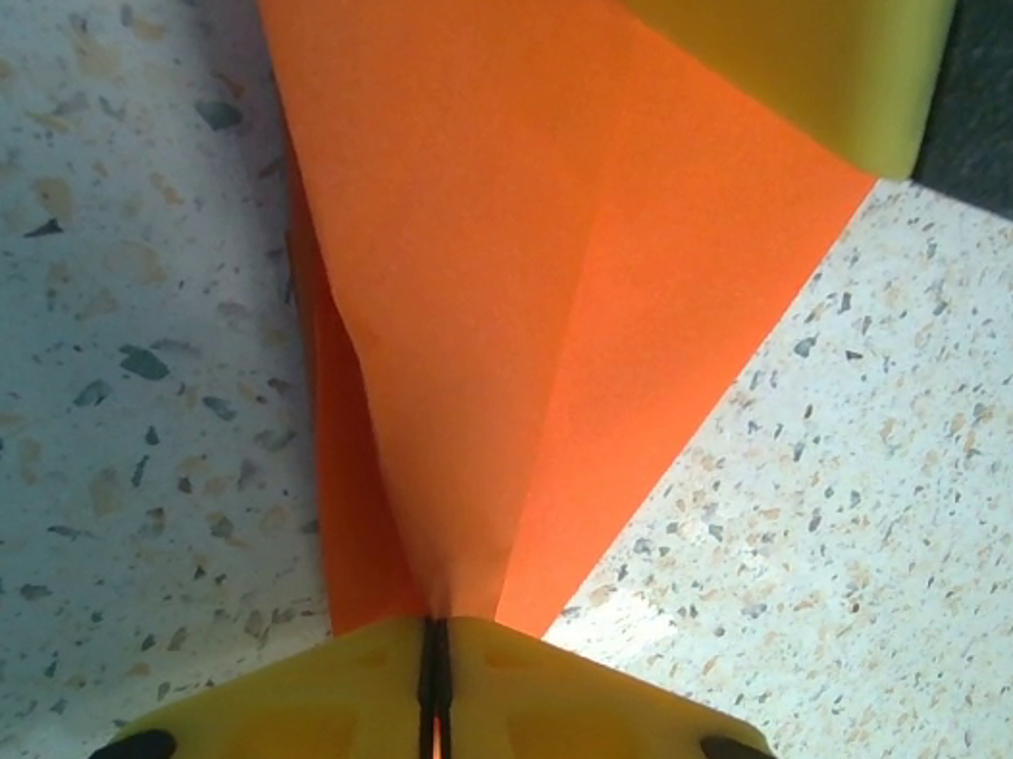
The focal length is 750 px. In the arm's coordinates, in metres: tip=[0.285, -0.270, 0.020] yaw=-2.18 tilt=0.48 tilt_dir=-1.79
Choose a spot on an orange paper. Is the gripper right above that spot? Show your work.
Orange paper: pixel (565, 226)
Spot straight below the gripper: (405, 612)
Offset right in the picture: about 0.022 m
Offset up in the picture: about 0.051 m
Picture right, in the arm's axes = (cos(yaw), sin(yaw)) = (cos(-2.18), sin(-2.18)) = (-0.572, -0.820)
Picture up, in the arm's axes = (-sin(yaw), cos(yaw)) = (0.820, -0.572)
Move = offset right * picture right + offset up * picture up = 0.022 * (-0.572, -0.820) + 0.051 * (0.820, -0.572) = (0.029, -0.047) m
Goal = tip + move = (0.285, -0.270) + (0.029, -0.047) = (0.314, -0.317) m
Length of the move = sqrt(0.029^2 + (-0.047)^2) = 0.055 m
Lined up (within 0.02 m)? 0.055 >= 0.02, so no
